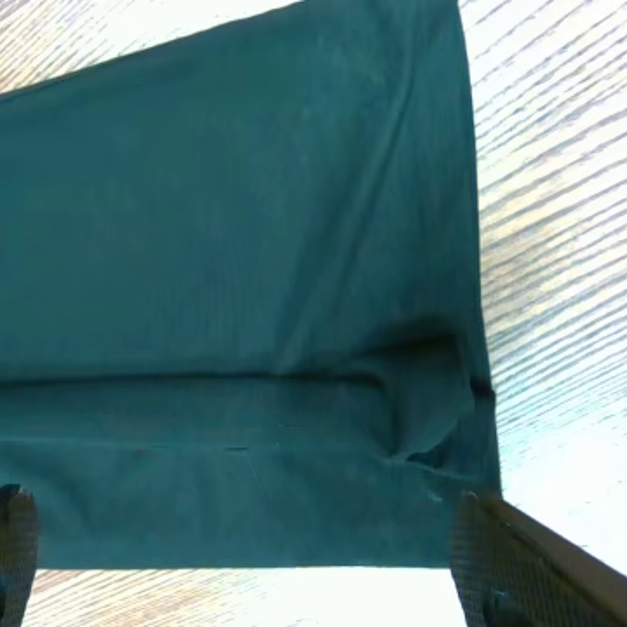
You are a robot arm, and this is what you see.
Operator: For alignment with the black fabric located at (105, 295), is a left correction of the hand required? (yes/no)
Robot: yes
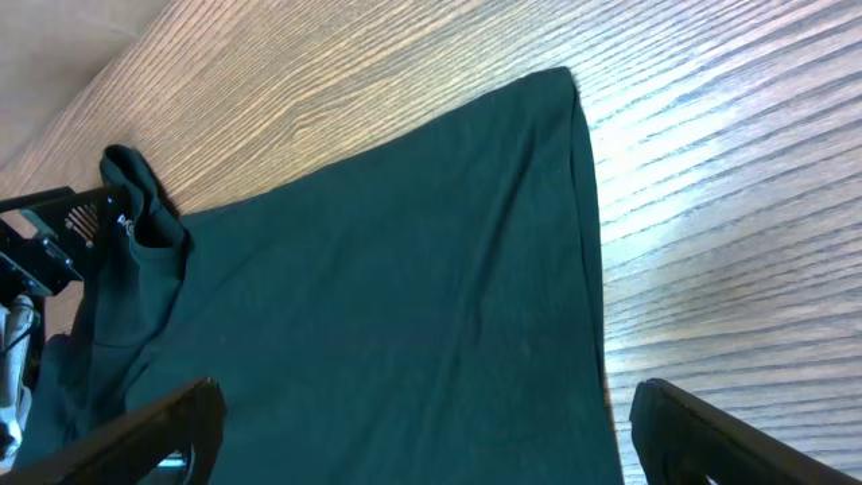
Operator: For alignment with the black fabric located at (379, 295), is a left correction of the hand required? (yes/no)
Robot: yes
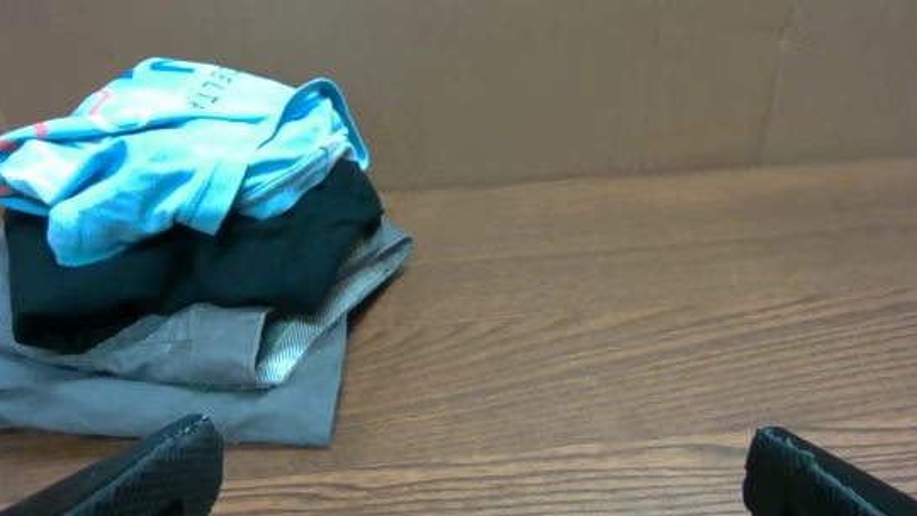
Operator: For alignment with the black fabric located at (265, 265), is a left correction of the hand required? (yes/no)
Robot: yes
